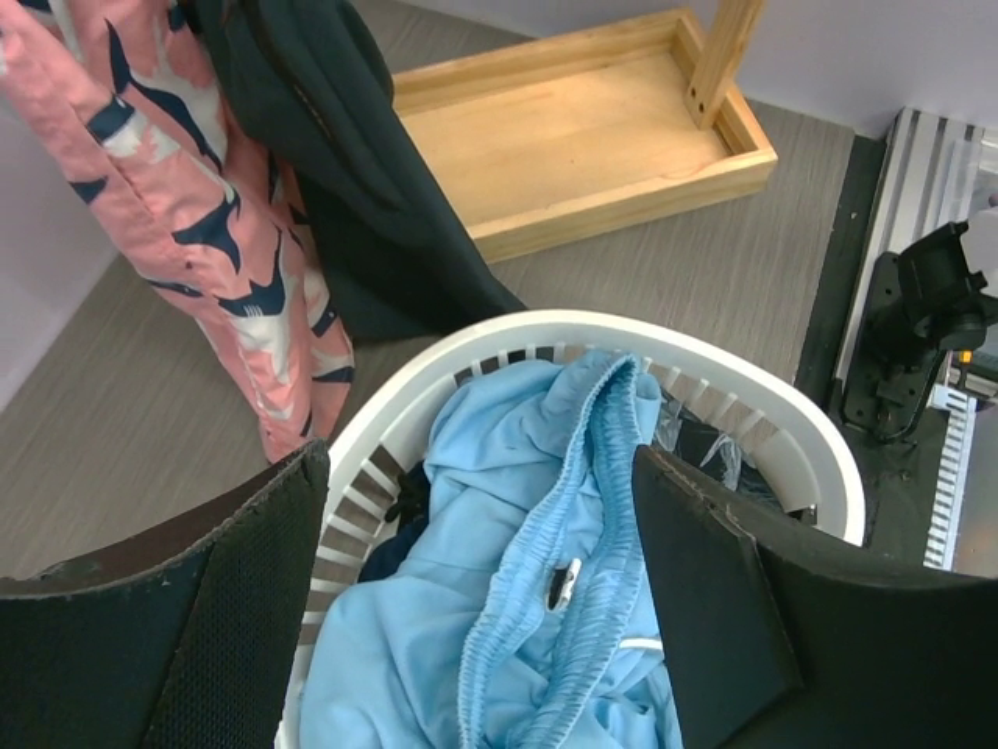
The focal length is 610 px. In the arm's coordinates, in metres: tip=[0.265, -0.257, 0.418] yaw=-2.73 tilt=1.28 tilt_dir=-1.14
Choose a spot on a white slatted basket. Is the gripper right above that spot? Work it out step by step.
White slatted basket: at (791, 440)
Spot straight below the gripper: (508, 569)
Offset right in the image ≈ 0.200 m
Offset up in the image ≈ 0.086 m
Image right, in the arm's axes = (cos(yaw), sin(yaw)) = (cos(-2.73), sin(-2.73)) = (-0.916, -0.400)
Image up, in the arm's axes = (-sin(yaw), cos(yaw)) = (0.400, -0.916)
Move = offset right × image right + offset up × image up = 0.200 × (-0.916, -0.400) + 0.086 × (0.400, -0.916) = (-0.149, -0.159) m
Goal = tip + move = (0.265, -0.257) + (-0.149, -0.159) = (0.116, -0.416) m
Distance to move = √((-0.149)² + (-0.159)²) = 0.218 m
Lined up (within 0.02 m)? 0.218 ≥ 0.02, so no
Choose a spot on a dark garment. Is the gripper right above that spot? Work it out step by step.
Dark garment: at (300, 66)
Spot straight below the gripper: (508, 569)
Offset right in the image ≈ -0.094 m
Offset up in the image ≈ 0.209 m
Image right, in the arm's axes = (cos(yaw), sin(yaw)) = (cos(-2.73), sin(-2.73)) = (-0.916, -0.400)
Image up, in the arm's axes = (-sin(yaw), cos(yaw)) = (0.400, -0.916)
Move = offset right × image right + offset up × image up = -0.094 × (-0.916, -0.400) + 0.209 × (0.400, -0.916) = (0.170, -0.154) m
Goal = tip + move = (0.265, -0.257) + (0.170, -0.154) = (0.435, -0.411) m
Distance to move = √(0.170² + (-0.154)²) = 0.229 m
Lined up (within 0.02 m)? 0.229 ≥ 0.02, so no
